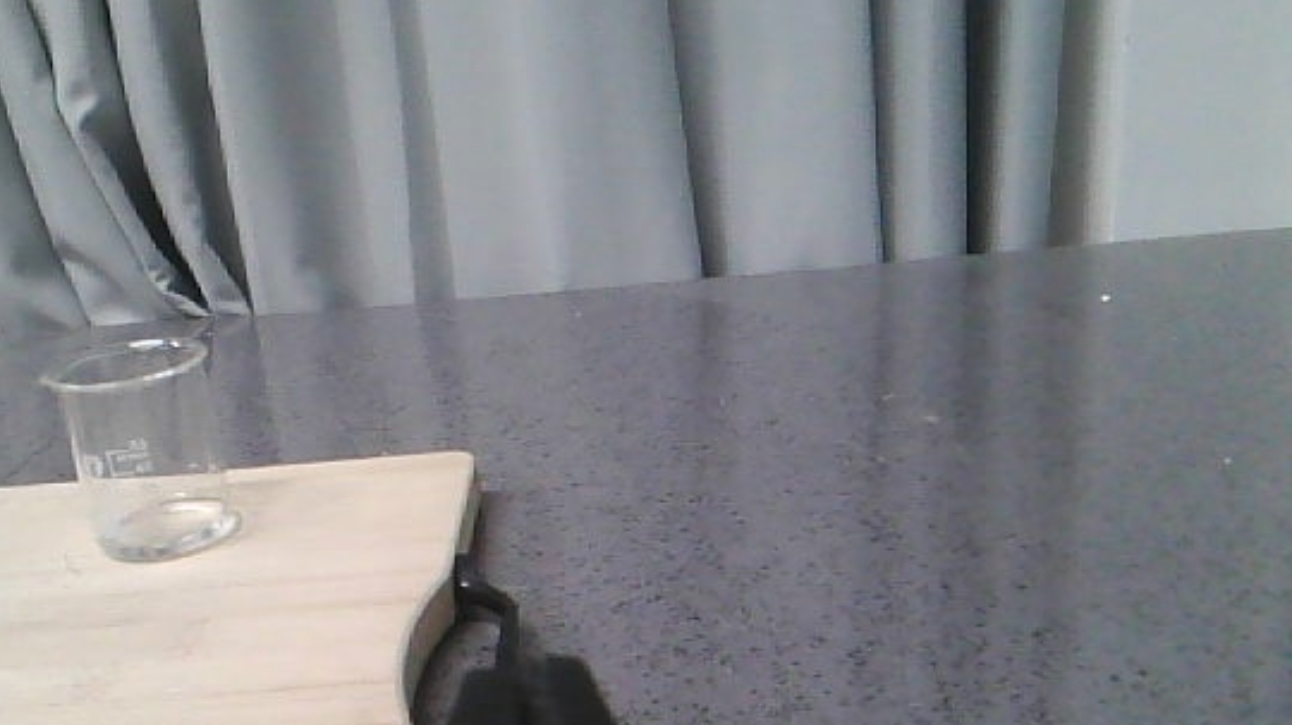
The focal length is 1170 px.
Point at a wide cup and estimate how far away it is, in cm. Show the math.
Pixel: (135, 395)
Endpoints: (74, 463), (212, 438)
Size in pixels = √((212 − 74)² + (463 − 438)²) = 140 px
Real size ≈ 4.3 cm
Distance from the camera = focal length × real size / size in pixels = 1170 × 4.3 / 140 = 35.9 cm
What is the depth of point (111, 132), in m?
0.722
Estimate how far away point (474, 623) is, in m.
0.352
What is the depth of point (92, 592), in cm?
36.0
